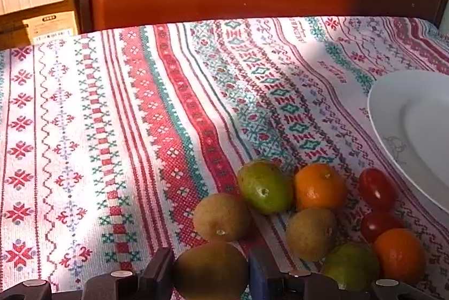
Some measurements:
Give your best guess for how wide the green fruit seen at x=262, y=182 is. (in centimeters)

The breadth of the green fruit seen at x=262, y=182 is about 2.9 cm.

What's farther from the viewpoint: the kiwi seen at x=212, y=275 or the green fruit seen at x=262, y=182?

Of the kiwi seen at x=212, y=275 and the green fruit seen at x=262, y=182, the one with the larger depth is the green fruit.

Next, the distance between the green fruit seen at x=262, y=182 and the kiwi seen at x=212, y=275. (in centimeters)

From the green fruit seen at x=262, y=182 to the kiwi seen at x=212, y=275 it is 9.3 cm.

